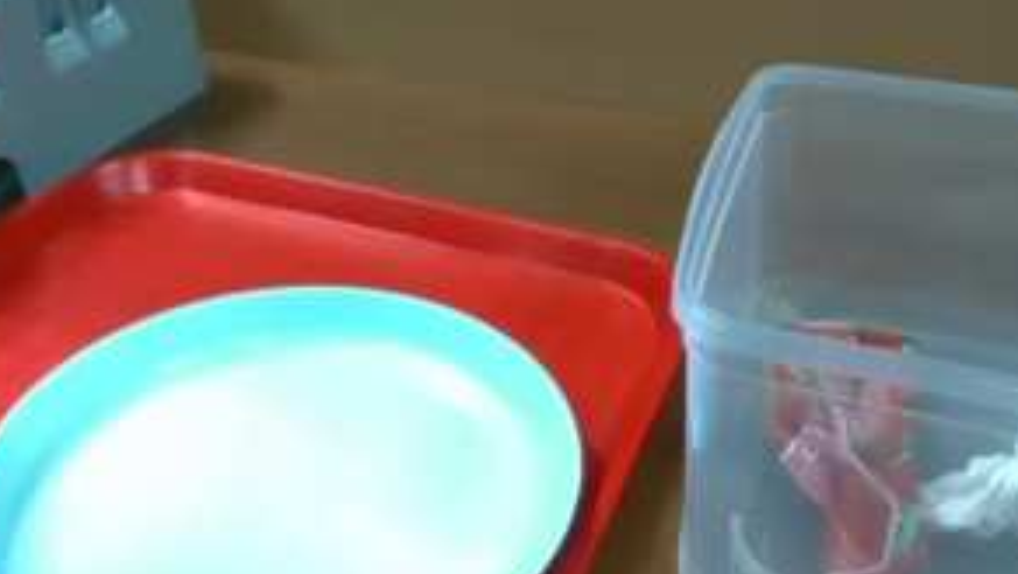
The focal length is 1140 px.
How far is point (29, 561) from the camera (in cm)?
32.7
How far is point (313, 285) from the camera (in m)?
0.437
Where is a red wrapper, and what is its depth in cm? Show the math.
Position in the image: (841, 428)
Opposite edges: (800, 483), (915, 471)
Span in the image = sqrt((915 - 800)^2 + (483 - 471)^2) = 116 px
Physical span ≈ 2.9 cm
Depth = focal length * physical span / span in the image = 1140 * 2.9 / 116 = 28.5 cm
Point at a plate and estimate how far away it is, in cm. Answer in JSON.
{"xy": [274, 488], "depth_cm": 36.1}
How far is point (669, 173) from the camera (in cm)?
57.3
